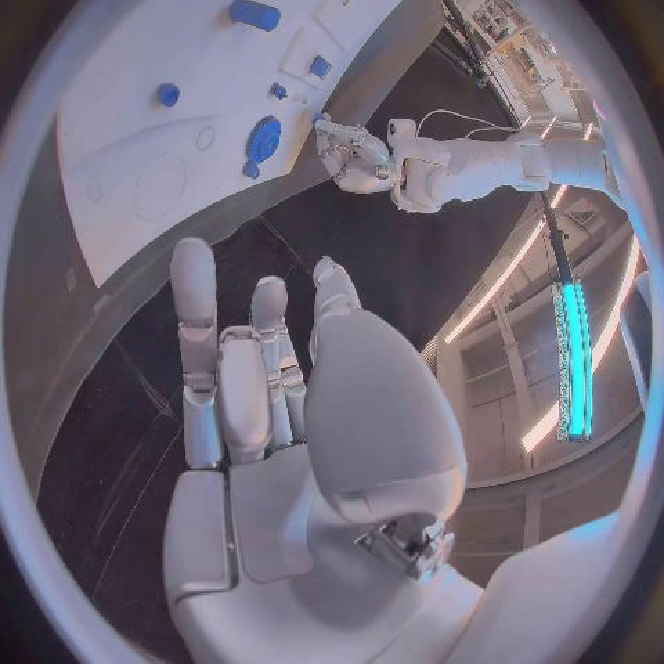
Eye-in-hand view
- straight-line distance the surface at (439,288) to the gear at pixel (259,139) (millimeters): 1208
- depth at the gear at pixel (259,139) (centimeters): 18.4
